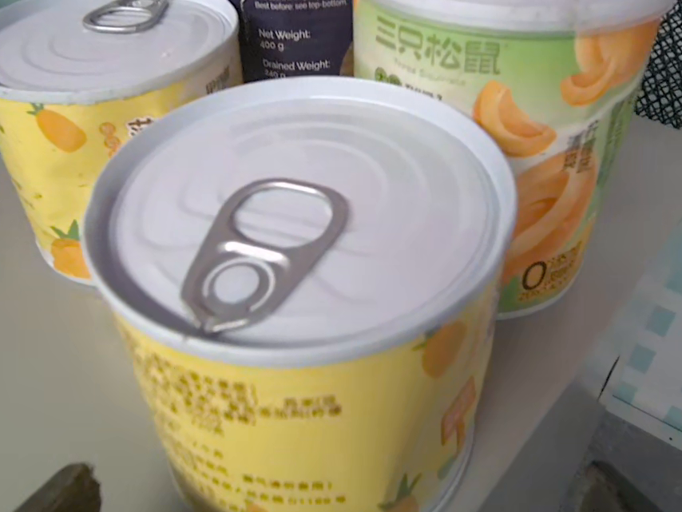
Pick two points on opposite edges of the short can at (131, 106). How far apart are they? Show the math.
Actual size ~ 6.6 cm
Opposite edges: (5, 162), (238, 59)
Size in pixels = sqrt((238 - 5)**2 + (162 - 59)**2) = 255 px
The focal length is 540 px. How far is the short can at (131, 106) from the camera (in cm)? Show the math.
Distance from the camera = focal length * actual size / size in pixels = 540 * 6.6 / 255 = 14.0 cm
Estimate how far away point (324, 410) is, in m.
0.075
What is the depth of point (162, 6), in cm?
16.9
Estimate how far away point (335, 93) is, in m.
0.123
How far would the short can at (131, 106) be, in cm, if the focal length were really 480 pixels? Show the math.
Distance from the camera = focal length * actual size / size in pixels = 480 * 6.6 / 255 = 12.4 cm
